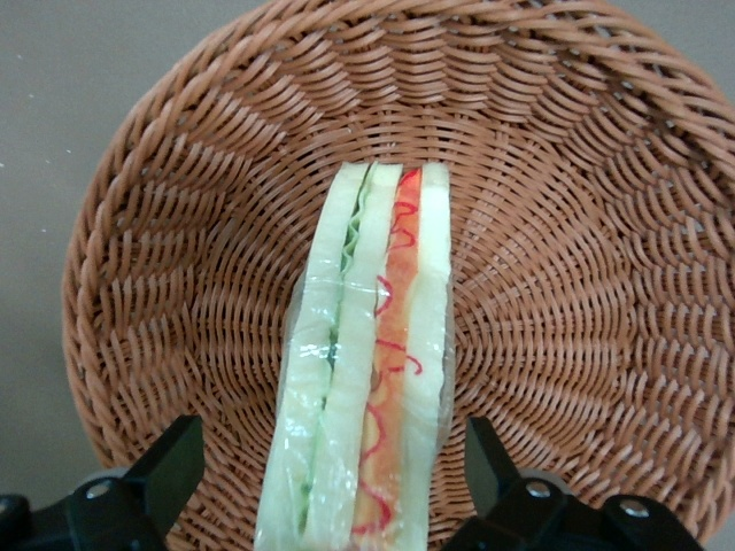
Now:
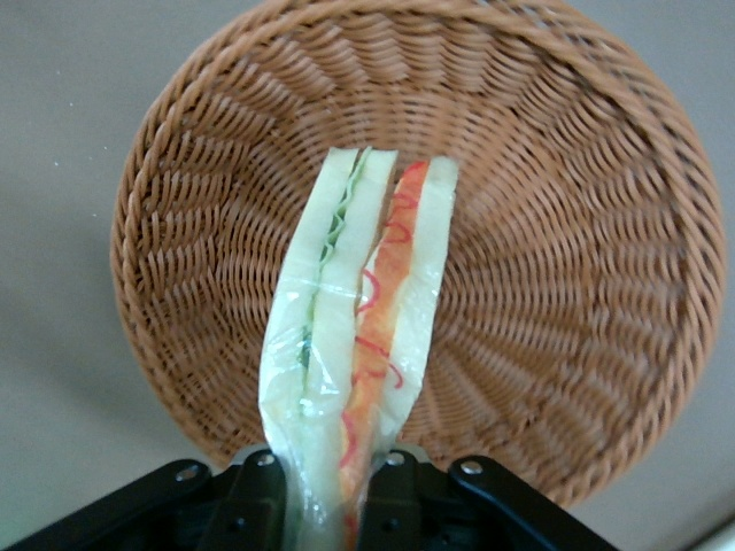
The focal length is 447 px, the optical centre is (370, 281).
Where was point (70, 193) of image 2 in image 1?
[15, 202]
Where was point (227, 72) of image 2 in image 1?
[243, 68]
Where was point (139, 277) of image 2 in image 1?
[98, 309]
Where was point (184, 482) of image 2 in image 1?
on the gripper
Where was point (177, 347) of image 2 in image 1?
[136, 399]
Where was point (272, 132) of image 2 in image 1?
[280, 149]
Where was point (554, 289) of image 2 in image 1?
[589, 347]
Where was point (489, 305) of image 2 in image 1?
[517, 363]
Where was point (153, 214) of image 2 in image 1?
[125, 232]
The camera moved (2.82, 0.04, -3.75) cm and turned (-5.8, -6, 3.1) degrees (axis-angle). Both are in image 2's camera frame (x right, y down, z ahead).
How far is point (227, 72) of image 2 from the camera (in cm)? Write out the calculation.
In image 1: (243, 68)
Lens distortion: small
Corrected for the turn = (243, 68) rotated by (5.8, 6, -3.1) degrees = (274, 22)
Disparity in y = 22 - 72 = -50 px
Pixels from centre = 22 - 281 = -259 px
Depth = (focal length * move down - pixels from centre * move ahead) / disparity = (447 * 0.04 - (-259) * (-3.75)) / (-50) = (17.88 - 971.25) / (-50) = -953.37 / (-50) = 19.1 cm
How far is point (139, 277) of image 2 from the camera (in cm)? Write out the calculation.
In image 1: (98, 309)
Lens distortion: small
Corrected for the turn = (98, 309) rotated by (5.8, 6, -3.1) degrees = (160, 276)
Disparity in x = 160 - 139 = 21 px
Pixels from centre = 160 - 370 = -210 px
Depth = (focal length * move right - pixels from centre * move ahead) / disparity = (447 * 2.82 - (-210) * (-3.75)) / 21 = (1260.54 - 787.5) / 21 = 473.04 / 21 = 22.5 cm
